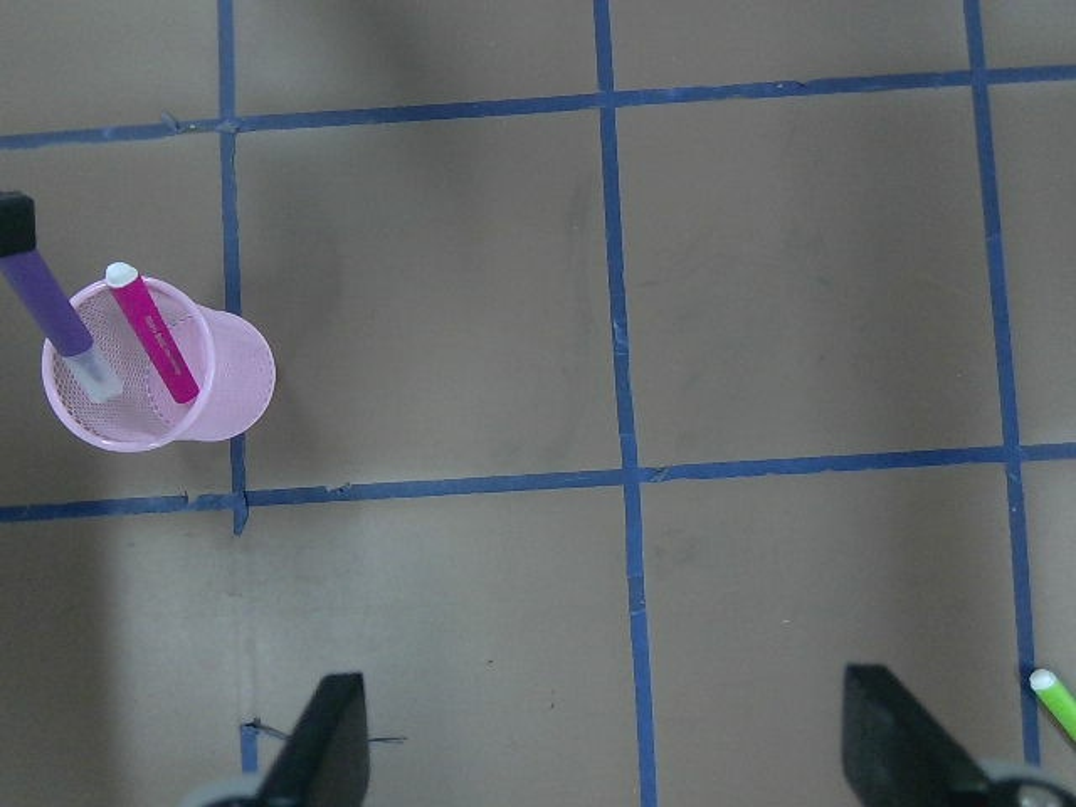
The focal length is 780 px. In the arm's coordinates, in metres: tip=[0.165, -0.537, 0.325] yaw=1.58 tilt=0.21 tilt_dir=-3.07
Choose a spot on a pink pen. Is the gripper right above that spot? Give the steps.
Pink pen: pixel (121, 276)
Spot straight below the gripper: (571, 548)
Offset right in the picture: about -0.212 m
Offset up in the picture: about 0.141 m
Picture right, in the arm's axes = (cos(yaw), sin(yaw)) = (cos(1.58), sin(1.58)) = (-0.009, 1.000)
Picture up, in the arm's axes = (-sin(yaw), cos(yaw)) = (-1.000, -0.009)
Move = offset right * picture right + offset up * picture up = -0.212 * (-0.009, 1.000) + 0.141 * (-1.000, -0.009) = (-0.139, -0.213) m
Target = tip + move = (0.165, -0.537) + (-0.139, -0.213) = (0.026, -0.750) m
Distance to move = sqrt((-0.139)^2 + (-0.213)^2) = 0.254 m
Lined up (within 0.02 m)? 0.254 >= 0.02, so no
